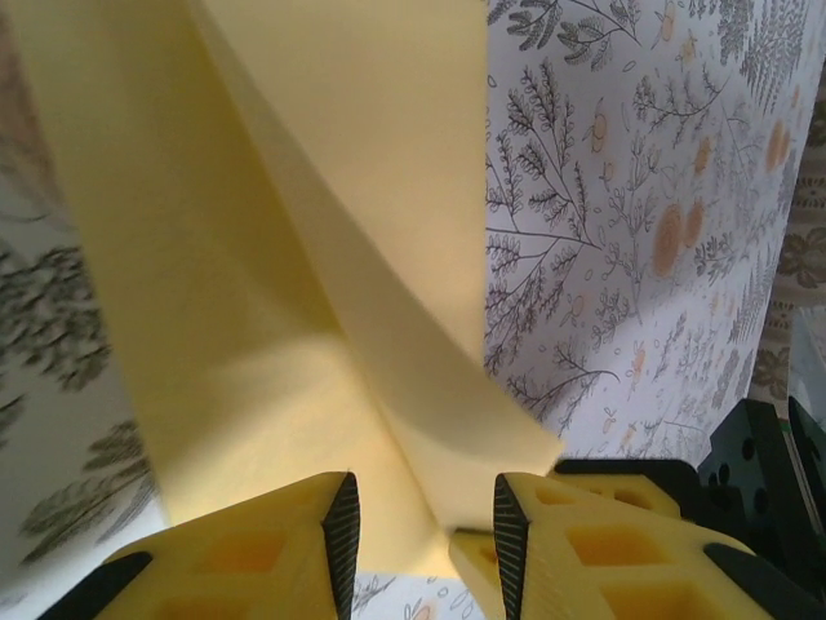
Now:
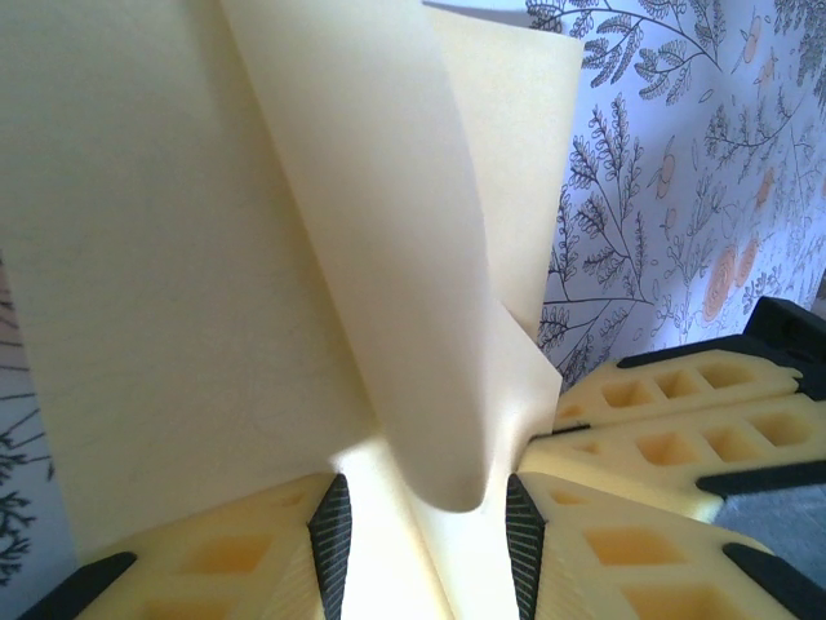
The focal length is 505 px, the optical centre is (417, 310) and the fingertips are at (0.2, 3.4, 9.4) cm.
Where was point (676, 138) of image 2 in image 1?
[605, 101]
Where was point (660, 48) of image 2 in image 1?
[579, 22]
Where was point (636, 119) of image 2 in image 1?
[564, 80]
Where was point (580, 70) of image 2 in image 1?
[508, 36]
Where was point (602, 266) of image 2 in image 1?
[546, 206]
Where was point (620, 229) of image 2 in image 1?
[560, 175]
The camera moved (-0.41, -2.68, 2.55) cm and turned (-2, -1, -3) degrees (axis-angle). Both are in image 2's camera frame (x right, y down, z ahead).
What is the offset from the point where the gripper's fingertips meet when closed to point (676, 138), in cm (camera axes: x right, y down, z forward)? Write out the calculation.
Match in image 1: (605, 101)
Lens distortion: small
With the camera's turn undone = (605, 101) rotated by (2, 1, 3) degrees = (629, 89)
Shift in y = 89 - 138 = -49 px
Pixels from centre = 89 - 310 = -221 px
Depth = (focal length × move down - pixels from centre × move ahead) / shift = (505 × (-2.68) - (-221) × 2.55) / (-49) = (-1353.4 - (-563.55)) / (-49) = -789.85 / (-49) = 16.1 cm
Right of the camera = (x - centre x) × depth / focal length = (676 - 417) × 16.1 / 505 = 8.3 cm
Down from the camera = (y - centre y) × depth / focal length = (138 - 310) × 16.1 / 505 = -5.5 cm
Offset = (right, down, depth) - fingertips = (8.3, -5.5, 16.1) - (0.2, 3.4, 9.4) = (8.1, -8.9, 6.7) cm
Would closing now pinch that exact spot? no
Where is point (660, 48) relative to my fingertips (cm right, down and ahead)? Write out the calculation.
Match in image 1: (579, 22)
Lens distortion: small
With the camera's turn undone = (579, 22) rotated by (2, 1, 3) degrees = (608, 6)
Shift in x = 608 - 660 = -52 px
Pixels from centre = 608 - 417 = 191 px
Depth = (focal length × move right - pixels from centre × move ahead) / shift = (505 × (-0.41) - 191 × 2.55) / (-52) = (-207.05 - 487.05) / (-52) = -694.1 / (-52) = 13.3 cm
Right of the camera = (x - centre x) × depth / focal length = (660 - 417) × 13.3 / 505 = 6.4 cm
Down from the camera = (y - centre y) × depth / focal length = (48 - 310) × 13.3 / 505 = -6.9 cm
Offset = (right, down, depth) - fingertips = (6.4, -6.9, 13.3) - (0.2, 3.4, 9.4) = (6.2, -10.3, 3.9) cm
Would closing now pinch that exact spot? no
